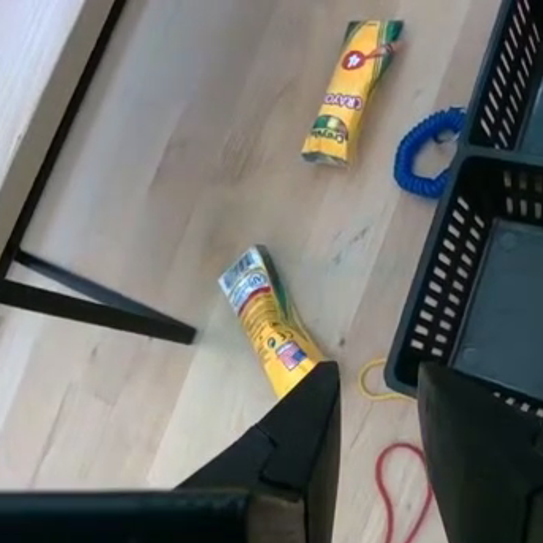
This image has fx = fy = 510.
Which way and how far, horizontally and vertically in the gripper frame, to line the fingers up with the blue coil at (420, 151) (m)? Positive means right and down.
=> [0.042, -0.030]
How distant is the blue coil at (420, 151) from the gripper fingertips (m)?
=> 0.217
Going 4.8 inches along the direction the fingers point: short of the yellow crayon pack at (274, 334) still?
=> yes
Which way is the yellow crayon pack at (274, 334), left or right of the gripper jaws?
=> left
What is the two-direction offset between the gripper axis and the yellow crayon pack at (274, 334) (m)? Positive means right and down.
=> [-0.039, 0.061]
